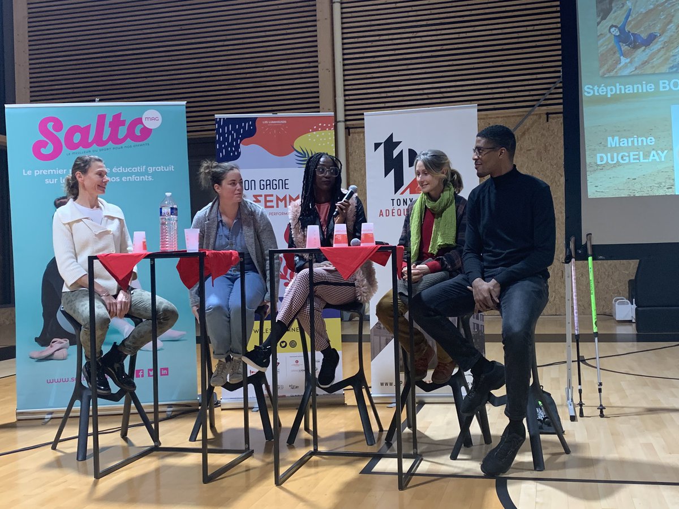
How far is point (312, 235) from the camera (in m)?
2.699
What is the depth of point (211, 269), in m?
2.976
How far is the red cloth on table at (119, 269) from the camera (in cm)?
272.9
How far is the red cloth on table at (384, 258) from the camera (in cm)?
265.2
